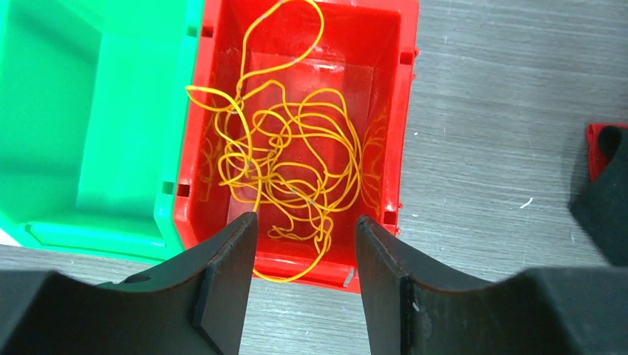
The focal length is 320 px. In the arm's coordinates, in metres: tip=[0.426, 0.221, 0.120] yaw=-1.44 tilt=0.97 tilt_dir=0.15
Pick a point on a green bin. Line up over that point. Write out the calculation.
Green bin: pixel (98, 55)
Going straight down, the gripper lands at: (308, 216)
Offset right in the image: about -0.169 m
Offset up in the image: about 0.128 m
Image right, in the arm's axes = (cos(yaw), sin(yaw)) = (cos(-1.44), sin(-1.44)) = (0.130, -0.991)
Image up, in the arm's axes = (-sin(yaw), cos(yaw)) = (0.991, 0.130)
Move = offset right * image right + offset up * image up = -0.169 * (0.130, -0.991) + 0.128 * (0.991, 0.130) = (0.105, 0.184) m
New position = tip + move = (0.426, 0.221) + (0.105, 0.184) = (0.531, 0.405) m
Length of the move = sqrt(0.105^2 + 0.184^2) = 0.212 m
Lined up already (within 0.02 m)? 0.212 >= 0.02, so no
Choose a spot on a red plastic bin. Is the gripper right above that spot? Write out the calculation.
Red plastic bin: pixel (358, 63)
Going straight down, the gripper lands at: (308, 216)
Offset right in the image: about 0.039 m
Offset up in the image: about 0.118 m
Image right, in the arm's axes = (cos(yaw), sin(yaw)) = (cos(-1.44), sin(-1.44)) = (0.130, -0.991)
Image up, in the arm's axes = (-sin(yaw), cos(yaw)) = (0.991, 0.130)
Move = offset right * image right + offset up * image up = 0.039 * (0.130, -0.991) + 0.118 * (0.991, 0.130) = (0.122, -0.023) m
New position = tip + move = (0.426, 0.221) + (0.122, -0.023) = (0.548, 0.198) m
Length of the move = sqrt(0.122^2 + (-0.023)^2) = 0.124 m
Lined up (within 0.02 m)? 0.124 >= 0.02, so no
